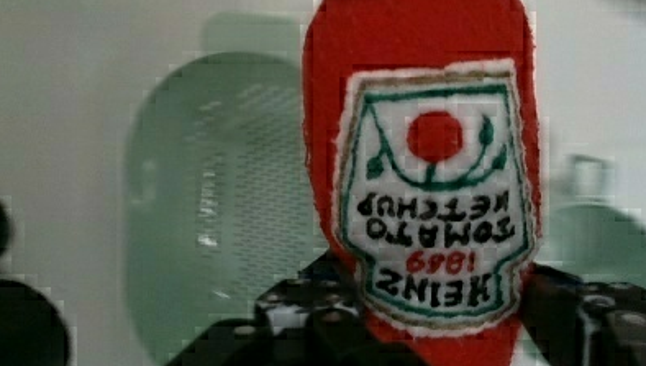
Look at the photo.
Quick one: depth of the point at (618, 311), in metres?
0.117 m.
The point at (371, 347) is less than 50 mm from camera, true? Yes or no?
No.
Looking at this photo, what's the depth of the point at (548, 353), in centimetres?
13.8 cm.
